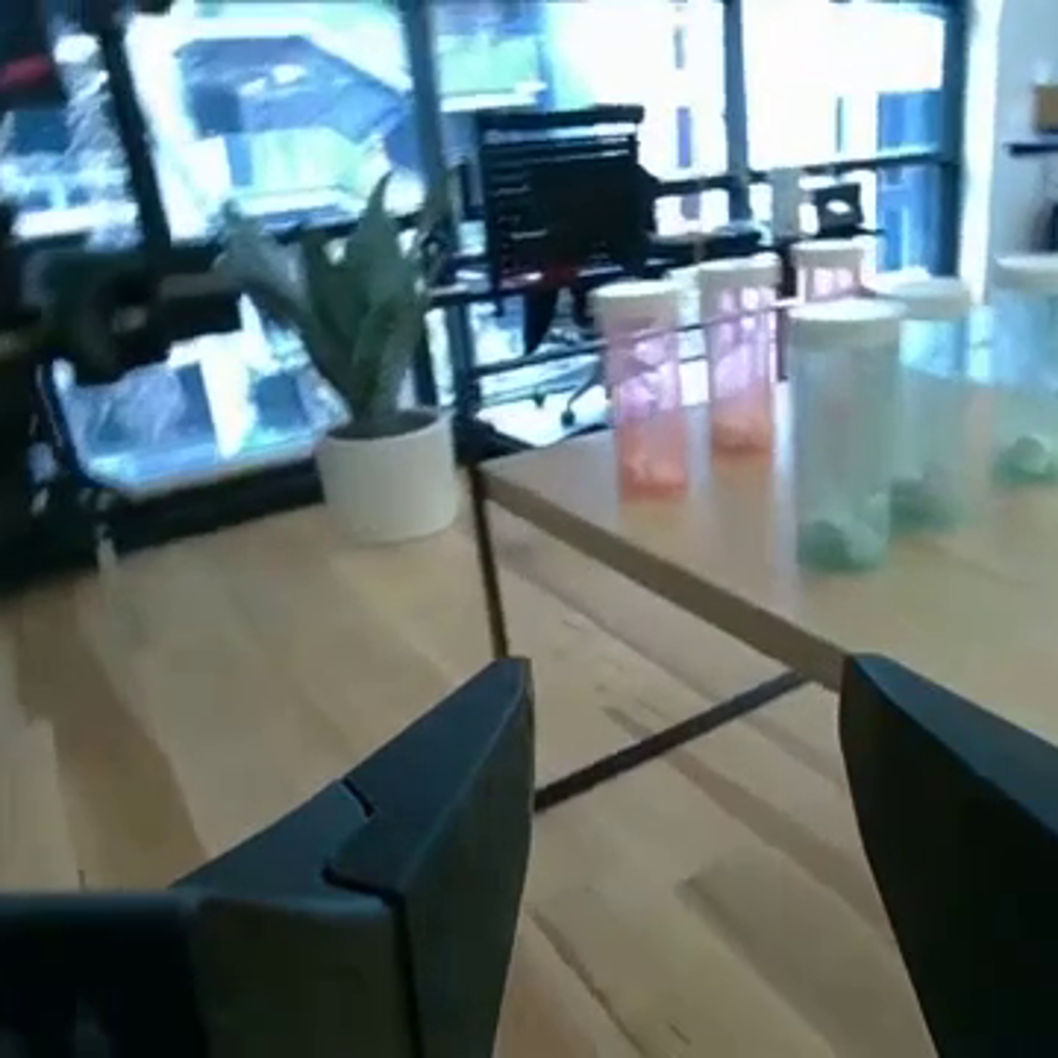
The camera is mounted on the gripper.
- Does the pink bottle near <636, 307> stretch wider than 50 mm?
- no
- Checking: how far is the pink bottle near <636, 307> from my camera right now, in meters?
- Estimated at 0.269 m.
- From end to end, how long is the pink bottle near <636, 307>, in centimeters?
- It comes to about 6.3 cm.
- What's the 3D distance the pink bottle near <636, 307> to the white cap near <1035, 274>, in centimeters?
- It comes to 10.7 cm.
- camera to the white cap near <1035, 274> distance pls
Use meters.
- Looks like 0.251 m.
